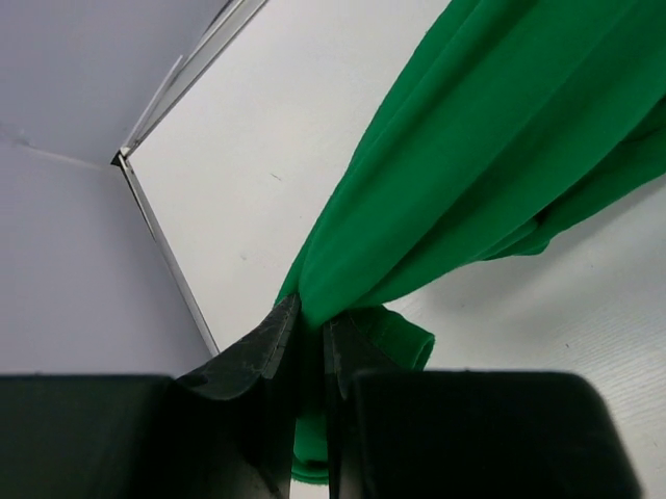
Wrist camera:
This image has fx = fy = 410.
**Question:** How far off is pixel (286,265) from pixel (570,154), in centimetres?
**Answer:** 37.2 centimetres

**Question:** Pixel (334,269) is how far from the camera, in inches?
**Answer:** 4.9 inches

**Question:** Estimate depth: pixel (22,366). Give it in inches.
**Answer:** 15.6 inches

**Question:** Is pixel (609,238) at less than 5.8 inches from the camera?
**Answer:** No

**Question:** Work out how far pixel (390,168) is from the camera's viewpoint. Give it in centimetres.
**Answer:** 12.3 centimetres

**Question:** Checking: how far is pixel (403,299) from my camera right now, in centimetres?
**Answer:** 41.7 centimetres

